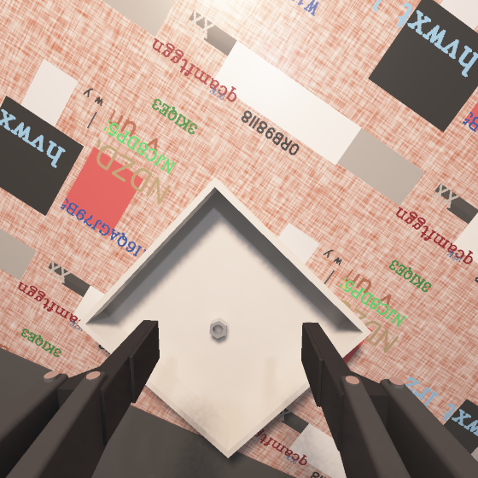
Before grasping the nut, does the gripper need to go left?
(A) No
(B) Yes
Answer: B
Point the gripper at the surface at 432,81: going by the camera picture, up or down?
(A) up
(B) down
Answer: A
In the end effector frame, what up/down move lines me up with the surface at 451,212?
(A) 0.064m up
(B) 0.064m down
Answer: A
Find the gripper displacement, left-right and up-down in the camera view, that aligns it with the surface at 469,392.
(A) 0.236m right, 0.118m down
(B) 0.236m left, 0.118m down
(C) 0.236m left, 0.118m up
(D) 0.236m right, 0.118m up
Answer: A
Along the approach vector, what's the offset from the TCP to the nut?
(A) 0.119m
(B) 0.175m
(C) 0.056m
(D) 0.081m
Answer: A
Tell me the gap between the fingertips and the tray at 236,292.
(A) 0.124m
(B) 0.067m
(C) 0.036m
Answer: A
